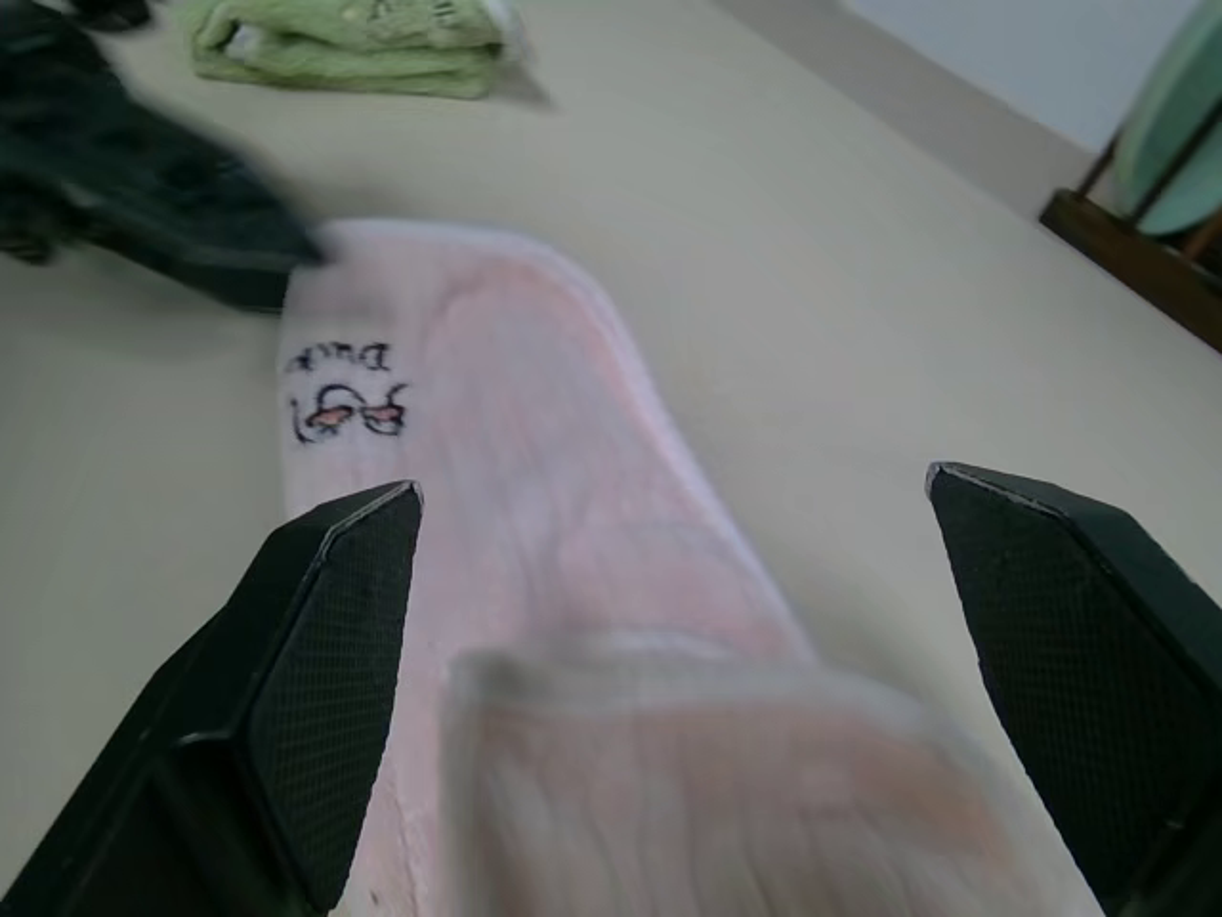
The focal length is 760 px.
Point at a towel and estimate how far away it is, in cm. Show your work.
Pixel: (354, 46)
Endpoints: (191, 49), (516, 49)
Size in pixels = 516 − 191 = 325 px
True size ≈ 16.1 cm
Distance = focal length × true size ÷ size in pixels = 760 × 16.1 ÷ 325 = 37.6 cm
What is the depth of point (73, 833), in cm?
5.2
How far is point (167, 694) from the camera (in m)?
0.060
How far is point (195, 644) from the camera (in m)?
0.064
